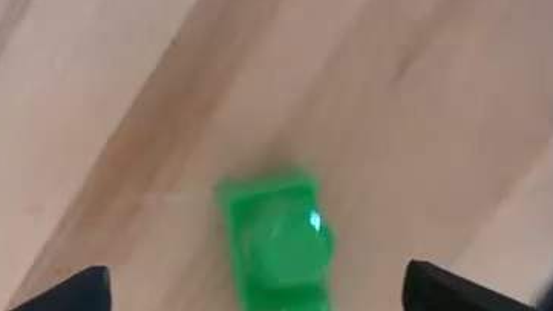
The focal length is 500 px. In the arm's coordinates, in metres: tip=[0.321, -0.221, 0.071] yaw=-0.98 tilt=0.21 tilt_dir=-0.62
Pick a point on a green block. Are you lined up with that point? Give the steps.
Green block: at (282, 274)
Going straight down, the gripper lands at: (195, 198)
Offset right in the picture ≈ 0.021 m
Offset up in the picture ≈ -0.017 m
Picture right, in the arm's axes = (cos(yaw), sin(yaw)) = (cos(-0.98), sin(-0.98)) = (0.557, -0.830)
Picture up, in the arm's axes = (-sin(yaw), cos(yaw)) = (0.830, 0.557)
Move = offset right × picture right + offset up × picture up = 0.021 × (0.557, -0.830) + (-0.017) × (0.830, 0.557) = (-0.002, -0.027) m
Goal = tip + move = (0.321, -0.221) + (-0.002, -0.027) = (0.319, -0.248) m
Distance to move = √((-0.002)² + (-0.027)²) = 0.027 m
Lined up (within 0.02 m)? 0.027 ≥ 0.02, so no
